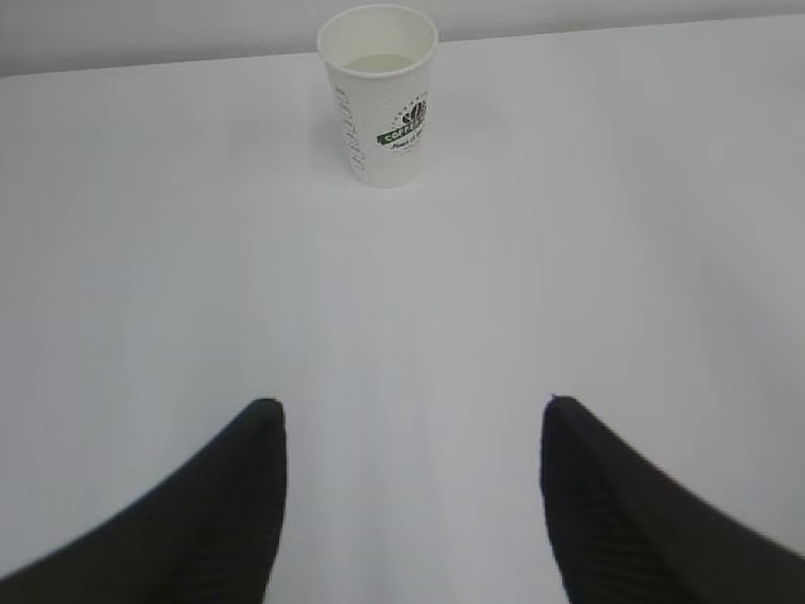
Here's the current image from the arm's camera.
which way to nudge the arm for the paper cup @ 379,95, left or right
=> left
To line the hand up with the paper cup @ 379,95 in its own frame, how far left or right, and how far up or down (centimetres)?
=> left: 2.1, up: 4.0
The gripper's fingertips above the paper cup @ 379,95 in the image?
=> no
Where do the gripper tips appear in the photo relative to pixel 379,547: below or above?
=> above
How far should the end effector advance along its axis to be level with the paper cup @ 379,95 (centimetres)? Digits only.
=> 34.3
